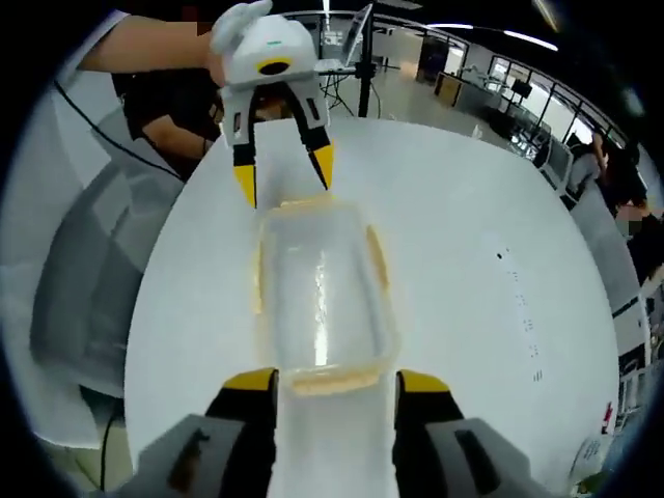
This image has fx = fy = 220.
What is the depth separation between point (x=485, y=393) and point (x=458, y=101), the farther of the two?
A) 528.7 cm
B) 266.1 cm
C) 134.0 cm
B)
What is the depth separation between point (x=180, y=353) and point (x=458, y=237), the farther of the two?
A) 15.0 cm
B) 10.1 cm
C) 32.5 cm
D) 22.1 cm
B)
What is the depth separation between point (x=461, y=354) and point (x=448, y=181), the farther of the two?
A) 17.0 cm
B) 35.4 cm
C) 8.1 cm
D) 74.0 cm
A)
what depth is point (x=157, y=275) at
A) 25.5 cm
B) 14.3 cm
A)
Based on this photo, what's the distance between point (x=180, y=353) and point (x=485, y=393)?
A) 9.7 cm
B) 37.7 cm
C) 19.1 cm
B)
